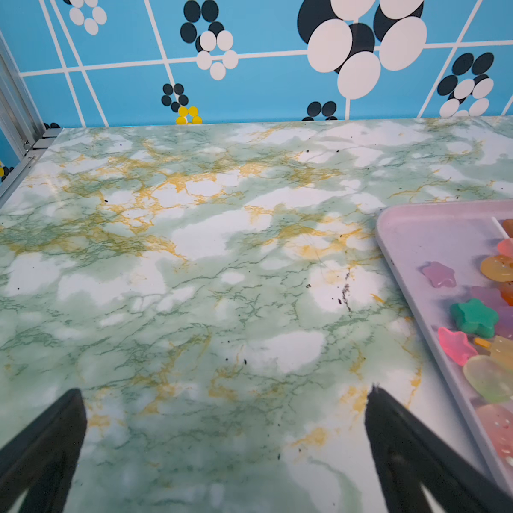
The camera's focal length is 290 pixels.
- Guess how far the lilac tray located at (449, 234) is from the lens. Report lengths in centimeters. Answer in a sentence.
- I'd say 24.4 cm.
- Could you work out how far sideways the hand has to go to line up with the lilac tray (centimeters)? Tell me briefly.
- Approximately 19.5 cm right.
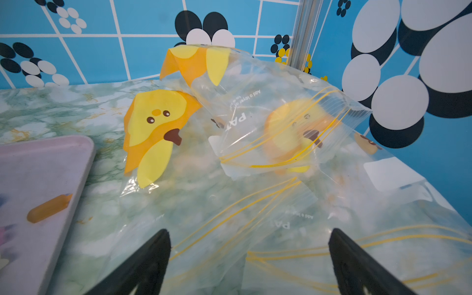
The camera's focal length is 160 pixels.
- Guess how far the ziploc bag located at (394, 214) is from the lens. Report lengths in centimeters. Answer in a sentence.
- I'd say 19.4 cm.
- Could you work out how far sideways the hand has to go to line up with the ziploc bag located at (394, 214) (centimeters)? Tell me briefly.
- Approximately 17.4 cm right.
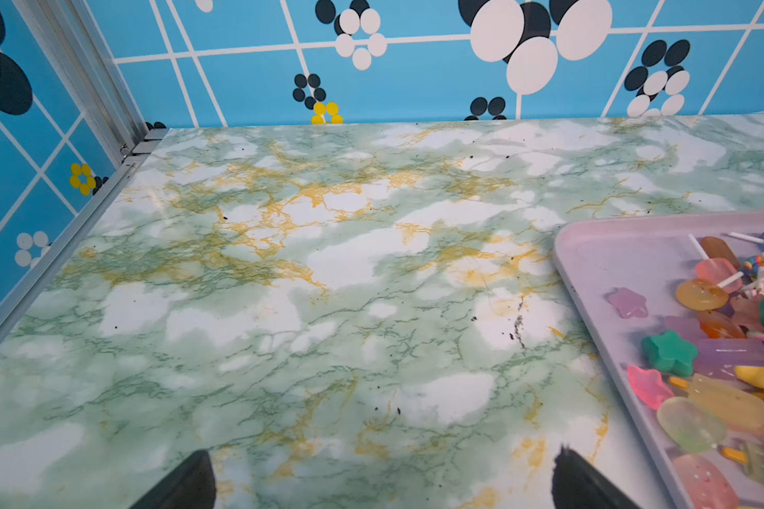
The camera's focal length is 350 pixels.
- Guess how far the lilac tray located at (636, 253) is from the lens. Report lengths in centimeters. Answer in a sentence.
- I'd say 24.9 cm.
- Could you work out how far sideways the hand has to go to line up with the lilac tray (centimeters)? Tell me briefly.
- Approximately 18.6 cm right.
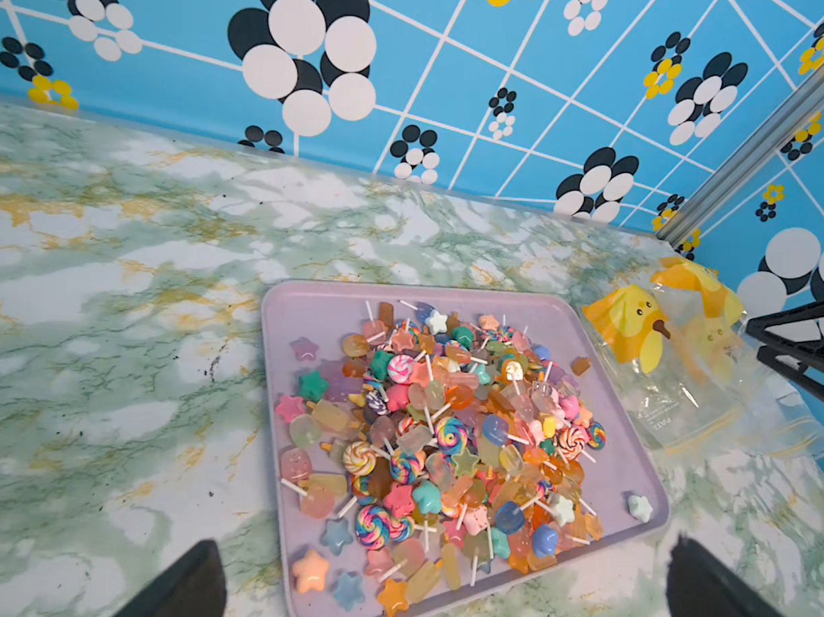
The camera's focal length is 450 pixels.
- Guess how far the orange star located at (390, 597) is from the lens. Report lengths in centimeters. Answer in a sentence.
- I'd say 31.4 cm.
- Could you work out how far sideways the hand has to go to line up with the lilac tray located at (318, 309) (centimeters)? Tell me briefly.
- Approximately 11.2 cm left.
